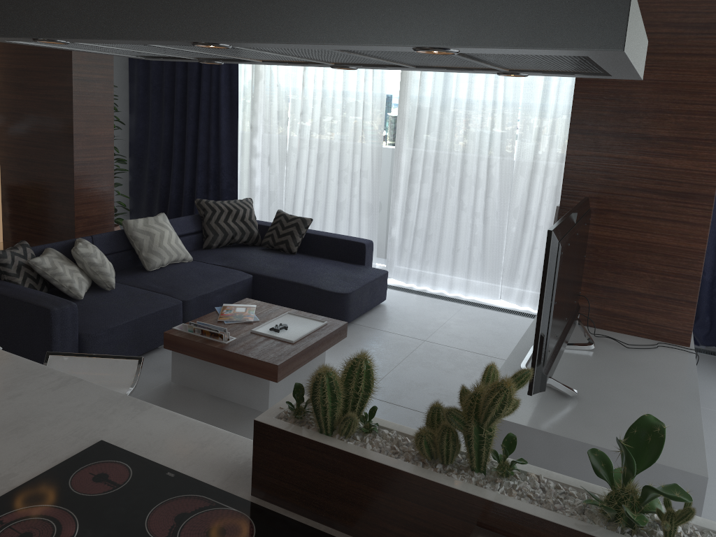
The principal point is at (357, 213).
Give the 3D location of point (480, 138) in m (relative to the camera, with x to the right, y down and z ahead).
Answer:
(1.10, -0.67, 5.54)

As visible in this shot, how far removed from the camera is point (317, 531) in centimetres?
142

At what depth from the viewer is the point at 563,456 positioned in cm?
243

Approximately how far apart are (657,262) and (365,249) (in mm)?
2622

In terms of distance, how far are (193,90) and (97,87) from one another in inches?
52.4

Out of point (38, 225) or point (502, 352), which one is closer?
point (502, 352)

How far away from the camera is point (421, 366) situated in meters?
4.19

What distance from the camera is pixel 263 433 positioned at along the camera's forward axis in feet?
4.89

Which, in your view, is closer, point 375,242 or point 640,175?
point 640,175

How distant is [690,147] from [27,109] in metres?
5.47

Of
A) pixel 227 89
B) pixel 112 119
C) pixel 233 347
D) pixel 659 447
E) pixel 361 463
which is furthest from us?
pixel 227 89

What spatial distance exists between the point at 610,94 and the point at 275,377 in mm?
2433

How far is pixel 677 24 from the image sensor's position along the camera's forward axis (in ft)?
10.8

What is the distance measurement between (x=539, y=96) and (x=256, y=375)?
3.45m

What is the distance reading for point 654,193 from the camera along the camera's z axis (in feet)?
11.3

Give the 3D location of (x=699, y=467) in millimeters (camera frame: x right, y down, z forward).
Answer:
(1252, 931, 2264)

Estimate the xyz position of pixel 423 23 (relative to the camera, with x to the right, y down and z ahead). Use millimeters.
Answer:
(71, -207, 672)

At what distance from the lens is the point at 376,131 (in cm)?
606

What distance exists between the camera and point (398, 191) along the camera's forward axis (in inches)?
235

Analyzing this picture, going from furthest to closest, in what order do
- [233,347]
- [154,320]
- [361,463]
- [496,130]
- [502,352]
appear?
[496,130] > [502,352] > [154,320] > [233,347] > [361,463]

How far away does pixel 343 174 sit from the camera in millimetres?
6267

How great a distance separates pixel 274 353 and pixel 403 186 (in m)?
2.90

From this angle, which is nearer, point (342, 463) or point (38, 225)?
point (342, 463)
